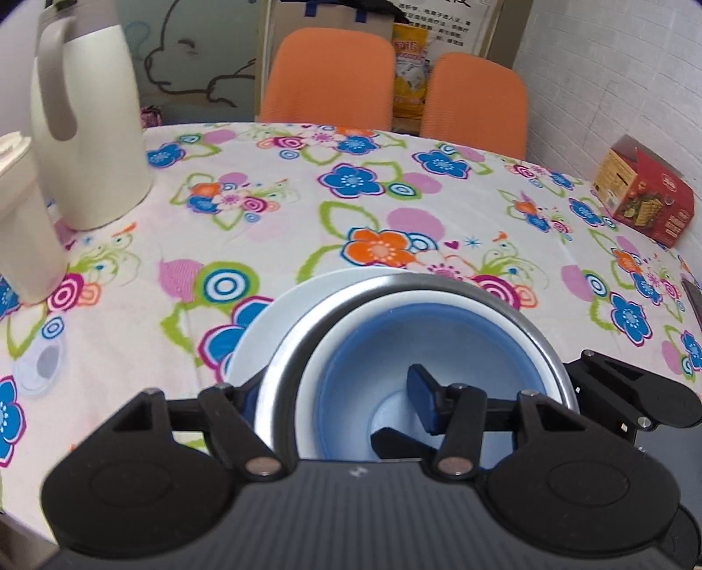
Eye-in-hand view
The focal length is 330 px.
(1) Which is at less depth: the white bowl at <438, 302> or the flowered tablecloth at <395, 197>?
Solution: The white bowl is closer.
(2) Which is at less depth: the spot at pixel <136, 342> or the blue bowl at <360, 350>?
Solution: The blue bowl at <360, 350> is closer.
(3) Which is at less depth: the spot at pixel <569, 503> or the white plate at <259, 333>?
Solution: The spot at pixel <569, 503> is closer.
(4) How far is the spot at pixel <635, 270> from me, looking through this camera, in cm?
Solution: 39 centimetres.
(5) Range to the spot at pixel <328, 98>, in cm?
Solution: 80 centimetres.
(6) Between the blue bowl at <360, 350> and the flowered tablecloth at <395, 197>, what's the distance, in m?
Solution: I get 0.28 metres.
